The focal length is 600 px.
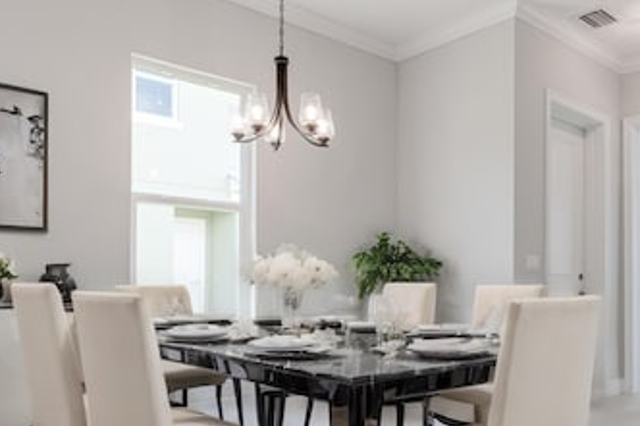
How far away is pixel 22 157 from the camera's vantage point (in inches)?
139

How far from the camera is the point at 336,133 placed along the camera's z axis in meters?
4.80

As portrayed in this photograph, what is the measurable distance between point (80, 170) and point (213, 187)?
874 millimetres

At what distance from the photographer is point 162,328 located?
8.09 feet

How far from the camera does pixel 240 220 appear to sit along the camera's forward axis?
4.32m

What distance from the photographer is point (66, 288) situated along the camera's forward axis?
3404 mm

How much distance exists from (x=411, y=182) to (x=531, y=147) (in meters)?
1.05

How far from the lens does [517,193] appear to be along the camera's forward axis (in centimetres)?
419

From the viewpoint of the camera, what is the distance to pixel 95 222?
3712 millimetres

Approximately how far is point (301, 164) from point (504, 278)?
172cm

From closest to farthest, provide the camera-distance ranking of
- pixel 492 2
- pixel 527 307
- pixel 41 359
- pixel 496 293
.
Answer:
pixel 527 307 < pixel 41 359 < pixel 496 293 < pixel 492 2

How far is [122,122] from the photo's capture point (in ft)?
12.8

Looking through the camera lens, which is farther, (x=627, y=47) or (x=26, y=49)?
(x=627, y=47)

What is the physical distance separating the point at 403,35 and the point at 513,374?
13.3 ft

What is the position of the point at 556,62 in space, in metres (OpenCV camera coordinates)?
(1.83, -1.15, 4.62)

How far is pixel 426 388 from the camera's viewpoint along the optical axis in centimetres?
159

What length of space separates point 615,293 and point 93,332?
452 centimetres

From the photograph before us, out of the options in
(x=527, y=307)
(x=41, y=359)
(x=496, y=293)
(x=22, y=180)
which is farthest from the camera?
(x=22, y=180)

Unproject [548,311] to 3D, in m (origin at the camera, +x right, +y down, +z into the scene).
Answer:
(0.58, 0.25, 1.46)

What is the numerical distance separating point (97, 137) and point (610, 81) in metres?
4.11

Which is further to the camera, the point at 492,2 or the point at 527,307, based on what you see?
the point at 492,2

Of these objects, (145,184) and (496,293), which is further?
(145,184)

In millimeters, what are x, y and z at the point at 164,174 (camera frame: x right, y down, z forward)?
(-1006, -235, 4122)
